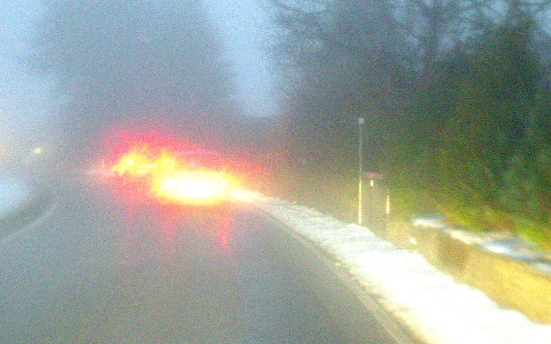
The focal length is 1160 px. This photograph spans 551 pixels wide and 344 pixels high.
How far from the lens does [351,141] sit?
2121cm

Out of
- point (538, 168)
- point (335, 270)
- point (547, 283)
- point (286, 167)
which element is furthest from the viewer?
point (286, 167)

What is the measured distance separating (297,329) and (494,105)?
3.76m

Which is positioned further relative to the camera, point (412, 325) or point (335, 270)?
point (335, 270)

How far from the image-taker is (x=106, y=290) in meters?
12.5

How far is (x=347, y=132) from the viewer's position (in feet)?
69.6

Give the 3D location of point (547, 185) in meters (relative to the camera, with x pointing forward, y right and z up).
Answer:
(9.73, 2.29, -0.11)

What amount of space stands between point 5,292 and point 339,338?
14.3 feet

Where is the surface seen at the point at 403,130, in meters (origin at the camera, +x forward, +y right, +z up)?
(16.73, 1.86, 0.60)

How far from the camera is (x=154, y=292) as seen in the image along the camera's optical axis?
12.3 m

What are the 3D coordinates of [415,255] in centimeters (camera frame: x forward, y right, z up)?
(1477, 179, -107)

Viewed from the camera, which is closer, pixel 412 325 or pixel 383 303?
pixel 412 325

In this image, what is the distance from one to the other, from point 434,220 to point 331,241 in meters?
3.49

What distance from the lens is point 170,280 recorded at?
1345cm

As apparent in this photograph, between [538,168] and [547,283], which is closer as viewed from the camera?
[547,283]

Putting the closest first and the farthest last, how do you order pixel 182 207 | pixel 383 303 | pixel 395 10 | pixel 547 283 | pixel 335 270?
1. pixel 547 283
2. pixel 383 303
3. pixel 335 270
4. pixel 395 10
5. pixel 182 207

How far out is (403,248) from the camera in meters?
16.5

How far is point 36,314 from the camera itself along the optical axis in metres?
10.8

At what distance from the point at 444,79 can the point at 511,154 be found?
5058mm

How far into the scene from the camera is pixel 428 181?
51.8ft

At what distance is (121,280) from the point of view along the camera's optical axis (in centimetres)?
1346

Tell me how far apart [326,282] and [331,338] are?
13.4 feet

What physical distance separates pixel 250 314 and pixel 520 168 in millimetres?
2822
